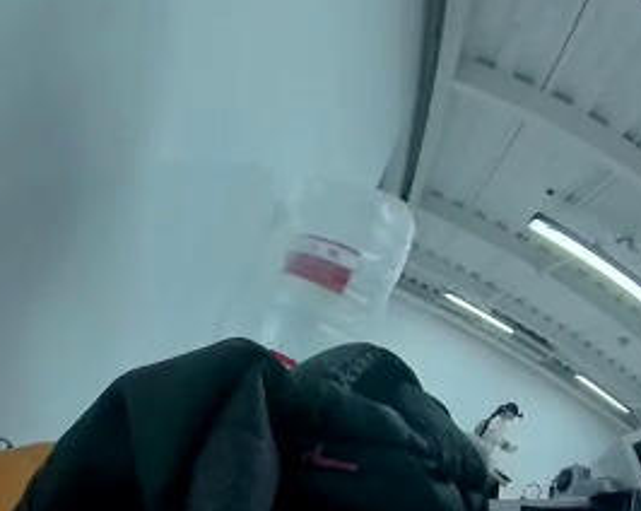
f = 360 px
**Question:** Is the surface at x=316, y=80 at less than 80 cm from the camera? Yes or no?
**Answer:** no

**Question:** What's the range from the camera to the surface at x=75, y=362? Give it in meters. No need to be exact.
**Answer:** Around 0.45 m.

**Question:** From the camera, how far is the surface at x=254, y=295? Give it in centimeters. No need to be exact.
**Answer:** I'd say 93 cm.

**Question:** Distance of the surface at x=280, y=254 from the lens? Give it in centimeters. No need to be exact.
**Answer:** Maybe 91 cm.

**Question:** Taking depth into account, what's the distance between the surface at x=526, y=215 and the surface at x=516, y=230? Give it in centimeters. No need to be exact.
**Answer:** I'd say 35 cm.

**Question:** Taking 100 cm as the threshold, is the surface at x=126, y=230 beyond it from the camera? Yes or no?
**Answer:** no

